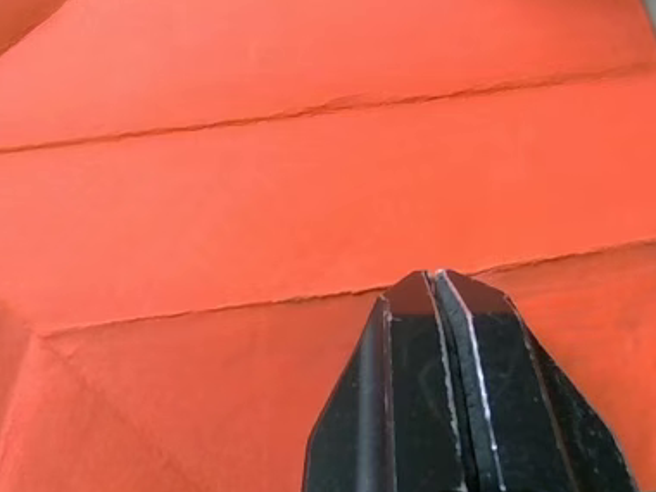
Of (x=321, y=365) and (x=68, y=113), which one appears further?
(x=68, y=113)

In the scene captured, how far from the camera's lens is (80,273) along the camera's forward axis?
108 millimetres

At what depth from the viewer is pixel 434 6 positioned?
0.444 ft

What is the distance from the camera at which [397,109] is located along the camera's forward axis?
12.3cm

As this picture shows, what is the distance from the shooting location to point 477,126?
0.391 ft

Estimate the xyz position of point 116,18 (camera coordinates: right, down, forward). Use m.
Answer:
(-0.042, -0.045, 0.139)

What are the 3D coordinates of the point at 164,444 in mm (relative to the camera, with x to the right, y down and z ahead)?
(-21, 26, 91)

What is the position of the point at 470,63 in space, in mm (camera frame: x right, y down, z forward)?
(27, -34, 127)

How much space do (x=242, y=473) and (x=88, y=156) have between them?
65mm

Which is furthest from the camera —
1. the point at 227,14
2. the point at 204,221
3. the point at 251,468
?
the point at 227,14

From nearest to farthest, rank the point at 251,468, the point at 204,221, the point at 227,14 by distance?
the point at 251,468 < the point at 204,221 < the point at 227,14

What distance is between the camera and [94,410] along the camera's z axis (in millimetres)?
94

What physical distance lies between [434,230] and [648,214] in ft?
0.12

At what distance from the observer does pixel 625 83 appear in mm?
123

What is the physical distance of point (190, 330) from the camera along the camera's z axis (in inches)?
3.95

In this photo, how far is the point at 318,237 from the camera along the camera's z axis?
4.30 inches

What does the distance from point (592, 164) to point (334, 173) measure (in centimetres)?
4.4

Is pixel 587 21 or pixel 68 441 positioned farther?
pixel 587 21

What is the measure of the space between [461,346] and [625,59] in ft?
0.28

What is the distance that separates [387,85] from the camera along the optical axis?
0.13m

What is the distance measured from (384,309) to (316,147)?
1.95 inches

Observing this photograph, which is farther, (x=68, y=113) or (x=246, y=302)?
(x=68, y=113)

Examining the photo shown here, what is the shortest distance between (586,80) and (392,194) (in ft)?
0.14
